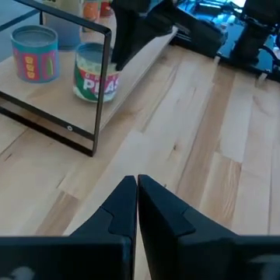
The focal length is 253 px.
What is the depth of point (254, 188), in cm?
35.8
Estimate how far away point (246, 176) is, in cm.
37.1
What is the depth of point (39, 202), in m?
0.298
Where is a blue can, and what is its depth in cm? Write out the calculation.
Pixel: (34, 53)
Edges: (34, 25), (36, 82)
Span in pixels = √((36 - 34)² + (82 - 25)²) = 57 px
Real span ≈ 8.3 cm
Distance = focal length × real span / span in pixels = 253 × 8.3 / 57 = 36.8 cm
